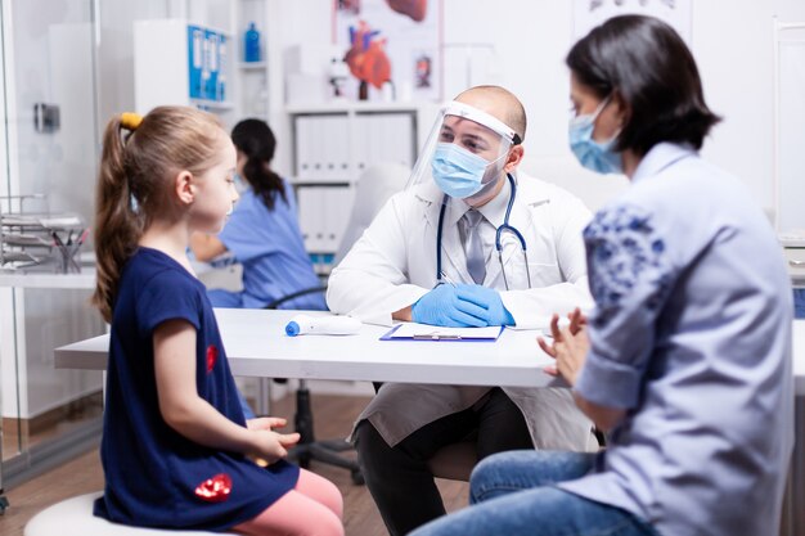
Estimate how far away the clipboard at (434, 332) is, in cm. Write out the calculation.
Opposite edges: (386, 332), (502, 332)
Actual size parallel to the image plane: about 21.0 cm
Size in pixels = 502 - 386 = 116 px
Focal length: about 990 px
Distance = focal length * actual size / size in pixels = 990 * 21.0 / 116 = 179.2 cm
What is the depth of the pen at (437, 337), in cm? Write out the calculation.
Opposite edges: (412, 337), (461, 338)
Actual size parallel to the image plane: about 8.8 cm
Size in pixels = sqrt((461 - 412)^2 + (338 - 337)^2) = 49 px
Distance = focal length * actual size / size in pixels = 990 * 8.8 / 49 = 177.8 cm
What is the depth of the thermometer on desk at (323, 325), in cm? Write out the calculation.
Opposite edges: (284, 326), (361, 325)
Actual size parallel to the image plane: about 14.4 cm
Size in pixels = sqrt((361 - 284)^2 + (326 - 325)^2) = 77 px
Distance = focal length * actual size / size in pixels = 990 * 14.4 / 77 = 185.1 cm
